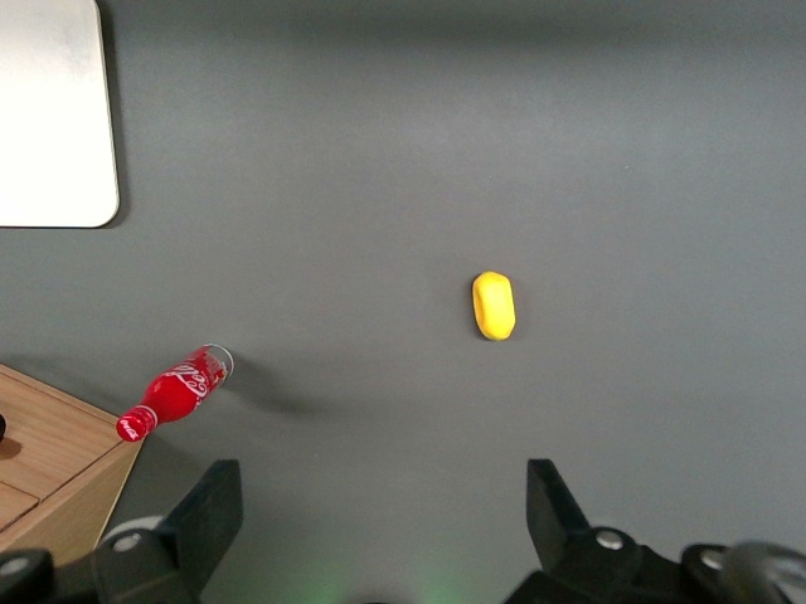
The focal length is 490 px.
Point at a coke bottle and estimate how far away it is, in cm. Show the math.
Location: (174, 395)
Opposite edges: (157, 376), (192, 412)
Span in the image = sqrt((192 - 157)**2 + (412 - 376)**2) = 50 px
Actual span ~ 5.2 cm
Distance from the camera = focal length * actual span / span in the image = 490 * 5.2 / 50 = 51.0 cm
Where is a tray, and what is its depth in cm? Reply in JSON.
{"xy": [52, 113], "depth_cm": 55.2}
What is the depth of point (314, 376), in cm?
61.9
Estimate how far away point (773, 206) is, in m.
0.582
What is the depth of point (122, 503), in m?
0.652
